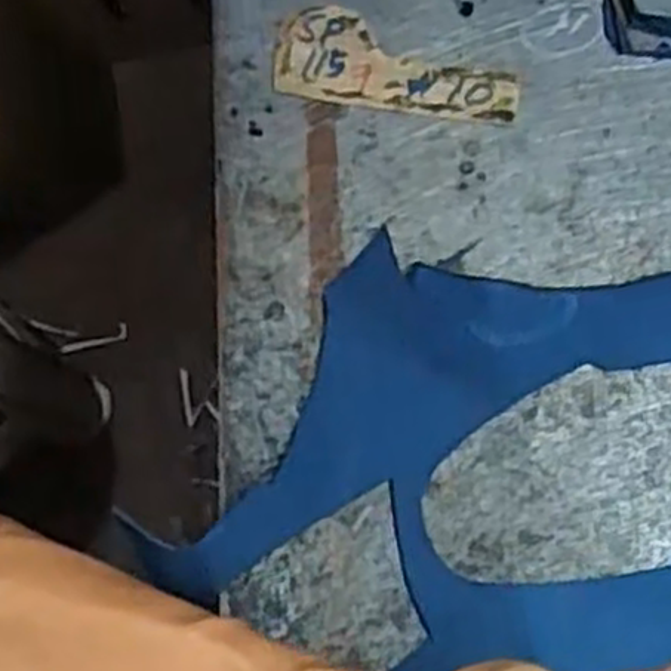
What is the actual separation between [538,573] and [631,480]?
0.06 m

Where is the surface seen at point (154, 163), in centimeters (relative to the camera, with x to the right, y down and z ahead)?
(-28.6, -27.7, 176.7)

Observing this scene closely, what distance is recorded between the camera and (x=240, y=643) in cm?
35.9

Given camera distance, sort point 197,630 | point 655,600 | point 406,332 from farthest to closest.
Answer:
point 406,332
point 655,600
point 197,630

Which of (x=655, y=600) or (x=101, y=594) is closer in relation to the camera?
(x=101, y=594)

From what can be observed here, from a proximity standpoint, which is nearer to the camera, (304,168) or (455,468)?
(455,468)

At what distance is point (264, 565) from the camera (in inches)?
18.98

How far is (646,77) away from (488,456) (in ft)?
0.72

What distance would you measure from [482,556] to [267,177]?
218 millimetres

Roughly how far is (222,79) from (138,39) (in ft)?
3.94

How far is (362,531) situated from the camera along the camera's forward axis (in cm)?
48.4

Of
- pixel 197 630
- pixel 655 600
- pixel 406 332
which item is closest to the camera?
pixel 197 630

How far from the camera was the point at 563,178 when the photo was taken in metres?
0.53

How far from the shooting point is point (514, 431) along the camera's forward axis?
49.2 centimetres

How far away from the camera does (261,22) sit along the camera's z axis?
58.2cm

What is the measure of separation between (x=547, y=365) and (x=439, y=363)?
51 mm

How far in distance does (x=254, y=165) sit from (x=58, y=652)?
0.912 feet

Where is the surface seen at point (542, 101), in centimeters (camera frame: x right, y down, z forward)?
(10.9, -12.3, 55.3)

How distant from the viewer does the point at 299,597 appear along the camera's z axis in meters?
0.48

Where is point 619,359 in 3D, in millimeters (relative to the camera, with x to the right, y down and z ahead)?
(134, 11, 498)

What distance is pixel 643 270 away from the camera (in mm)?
511

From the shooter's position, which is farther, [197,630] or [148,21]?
[148,21]

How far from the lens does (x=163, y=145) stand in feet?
5.74
